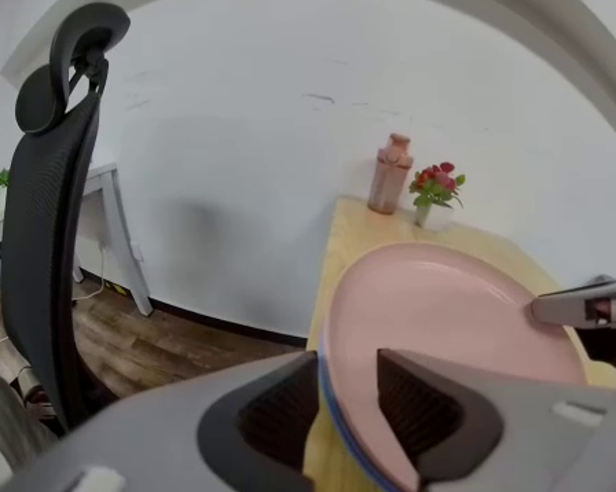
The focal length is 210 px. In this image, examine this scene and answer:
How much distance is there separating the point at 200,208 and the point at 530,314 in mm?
827

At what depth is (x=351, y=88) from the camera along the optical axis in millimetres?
432

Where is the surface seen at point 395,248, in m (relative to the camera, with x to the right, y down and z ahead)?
(0.085, 0.002, 0.190)

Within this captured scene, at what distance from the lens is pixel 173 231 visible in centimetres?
74.1

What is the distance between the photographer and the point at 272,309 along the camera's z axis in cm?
82.9

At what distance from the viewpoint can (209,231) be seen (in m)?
0.71

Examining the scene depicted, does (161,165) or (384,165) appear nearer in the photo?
(384,165)

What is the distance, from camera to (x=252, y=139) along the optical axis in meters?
0.54

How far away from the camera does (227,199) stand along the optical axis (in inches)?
25.10

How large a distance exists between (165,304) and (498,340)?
126.1 cm

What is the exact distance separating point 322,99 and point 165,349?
1.18 meters

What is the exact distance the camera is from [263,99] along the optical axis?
0.48 meters

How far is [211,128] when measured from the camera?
0.54m

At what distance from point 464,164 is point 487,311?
0.48 meters

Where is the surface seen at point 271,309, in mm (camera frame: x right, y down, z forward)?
(-153, 260, 831)

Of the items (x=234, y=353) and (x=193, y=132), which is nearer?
(x=193, y=132)

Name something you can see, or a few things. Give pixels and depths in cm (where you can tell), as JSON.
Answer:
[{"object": "bottle", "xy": [391, 173], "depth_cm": 41.4}, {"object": "black chair", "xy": [44, 261]}, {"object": "pink plate", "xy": [450, 314], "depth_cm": 15.8}]

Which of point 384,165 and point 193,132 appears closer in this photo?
point 384,165
